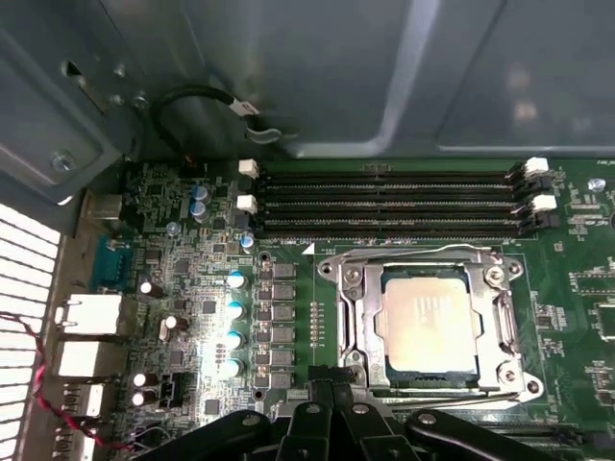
The green motherboard at (182, 288) to pixel (277, 154), how far in cm? 8.9 cm
Could you tell me how far apart pixel (66, 65) and pixel (104, 135) really are in cm? 3.0 cm
i need the depth for the green motherboard at (182, 288)
Report lengths in cm. 19.3 cm
How much distance separates the camera from pixel (614, 254) in cm? 19.2 cm
How far into the scene is pixel (104, 135), counting from the camera in cm? 15.0 cm
I'd like the distance from the camera to pixel (277, 154). Report lengths in cm. 21.4 cm
Pixel (66, 65) is how far from the camera in cm? 12.6 cm
